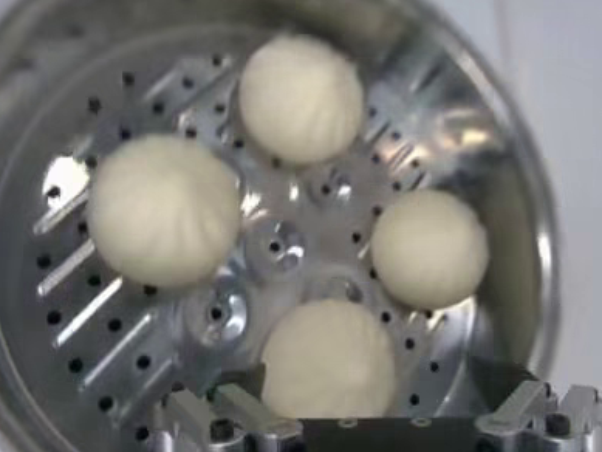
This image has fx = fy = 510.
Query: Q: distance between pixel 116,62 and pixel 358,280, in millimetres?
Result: 186 millimetres
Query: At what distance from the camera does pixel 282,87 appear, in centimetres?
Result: 28.4 centimetres
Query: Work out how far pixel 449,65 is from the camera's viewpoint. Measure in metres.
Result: 0.309 metres
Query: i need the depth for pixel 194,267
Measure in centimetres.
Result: 25.2 centimetres
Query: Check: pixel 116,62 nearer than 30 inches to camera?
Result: Yes
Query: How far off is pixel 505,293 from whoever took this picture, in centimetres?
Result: 29.8 centimetres
